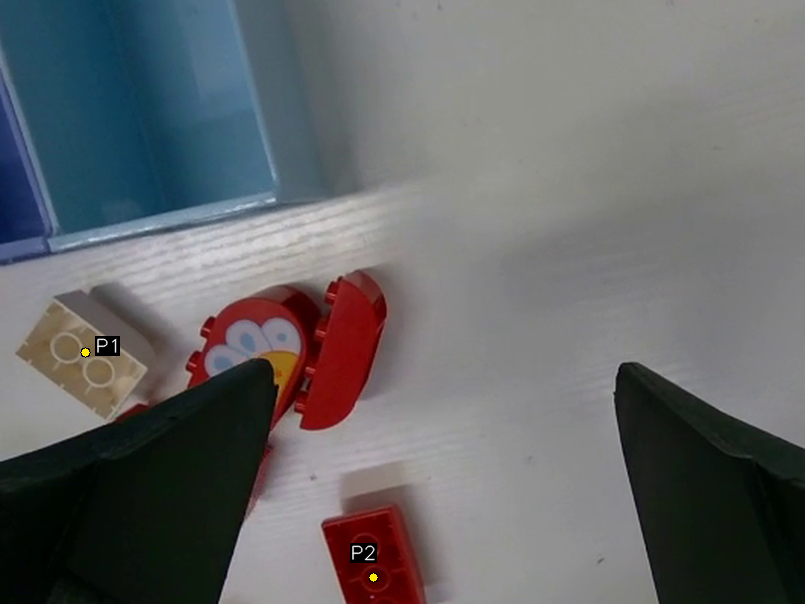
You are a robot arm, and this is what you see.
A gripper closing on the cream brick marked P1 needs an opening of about 47mm.
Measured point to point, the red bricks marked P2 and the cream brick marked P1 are 155mm apart.
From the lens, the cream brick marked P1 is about 242mm away.
